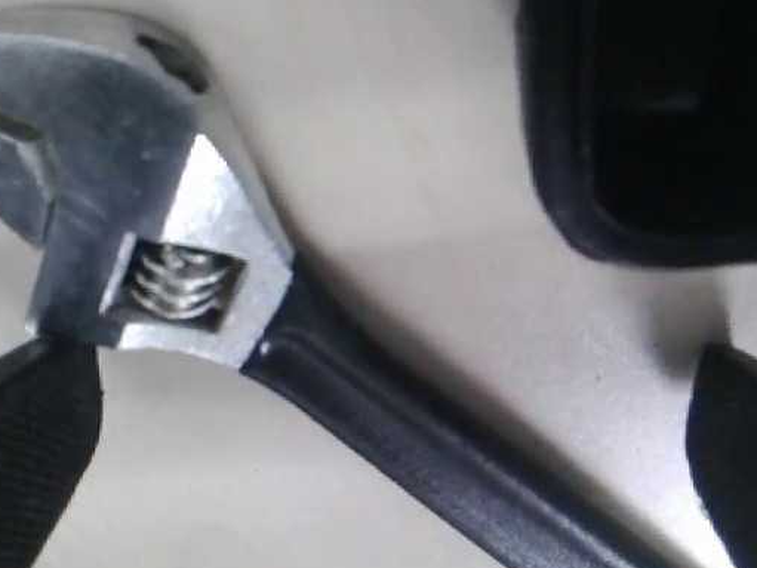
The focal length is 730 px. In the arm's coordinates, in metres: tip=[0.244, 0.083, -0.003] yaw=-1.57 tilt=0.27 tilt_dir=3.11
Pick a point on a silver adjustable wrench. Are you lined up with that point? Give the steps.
Silver adjustable wrench: at (129, 220)
Spot straight below the gripper: (388, 404)
Offset right in the image ≈ -0.036 m
Offset up in the image ≈ 0.036 m
Image right, in the arm's axes = (cos(yaw), sin(yaw)) = (cos(-1.57), sin(-1.57)) = (0.001, -1.000)
Image up, in the arm's axes = (-sin(yaw), cos(yaw)) = (1.000, 0.001)
Move = offset right · image right + offset up · image up = -0.036 · (0.001, -1.000) + 0.036 · (1.000, 0.001) = (0.036, 0.036) m
Target = tip + move = (0.244, 0.083) + (0.036, 0.036) = (0.280, 0.119) m
Length of the move = √(0.036² + 0.036²) = 0.051 m
Lined up (within 0.02 m)? 0.051 ≥ 0.02, so no
